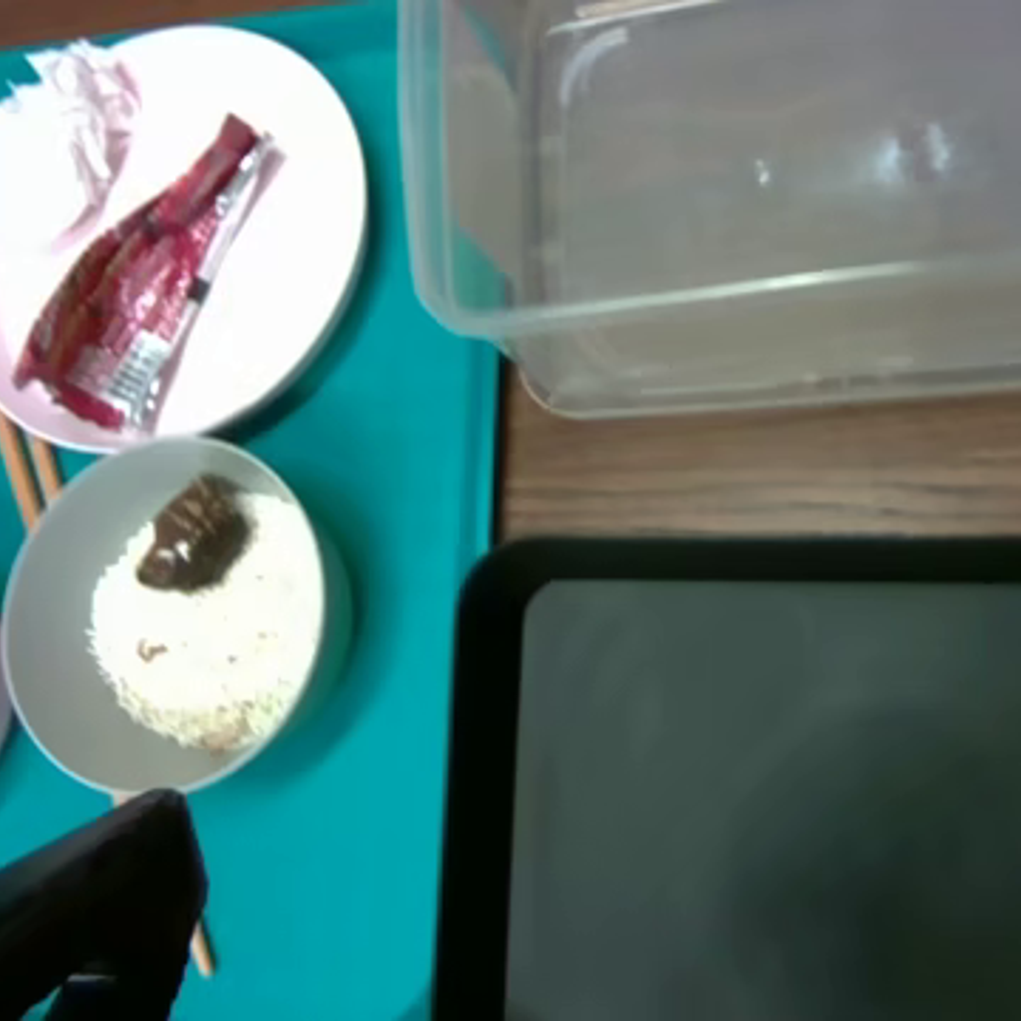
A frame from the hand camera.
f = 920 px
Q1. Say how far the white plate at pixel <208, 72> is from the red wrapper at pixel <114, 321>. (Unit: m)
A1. 0.114 m

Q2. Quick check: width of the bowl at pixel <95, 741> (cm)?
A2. 11.6 cm

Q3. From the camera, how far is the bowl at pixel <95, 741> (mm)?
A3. 321 mm

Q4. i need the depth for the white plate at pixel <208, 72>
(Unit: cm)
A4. 38.3 cm

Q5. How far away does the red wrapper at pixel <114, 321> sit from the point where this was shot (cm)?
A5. 36.4 cm

